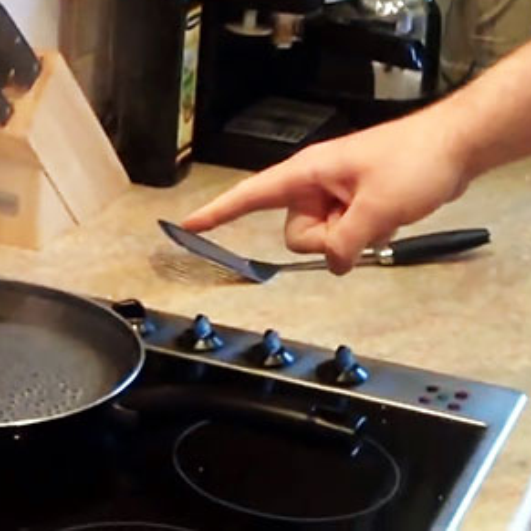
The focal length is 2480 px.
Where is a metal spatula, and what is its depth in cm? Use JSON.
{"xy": [373, 254], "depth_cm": 227.7}
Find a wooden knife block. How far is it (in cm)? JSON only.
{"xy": [37, 163], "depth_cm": 224.6}
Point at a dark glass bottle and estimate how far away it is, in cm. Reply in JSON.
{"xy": [161, 68], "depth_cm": 240.9}
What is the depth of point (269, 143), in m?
2.514
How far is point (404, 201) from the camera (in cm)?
187.0
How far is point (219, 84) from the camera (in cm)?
253.2
